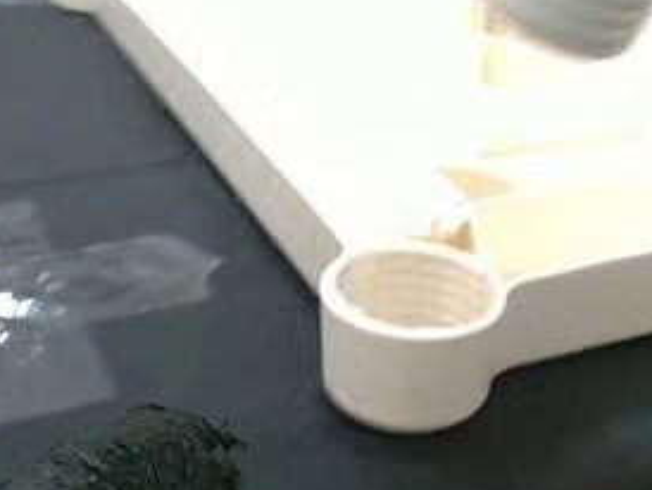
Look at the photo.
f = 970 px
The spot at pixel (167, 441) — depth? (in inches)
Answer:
4
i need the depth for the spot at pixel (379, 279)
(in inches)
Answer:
13
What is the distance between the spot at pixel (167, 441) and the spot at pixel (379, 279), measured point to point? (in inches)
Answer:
9
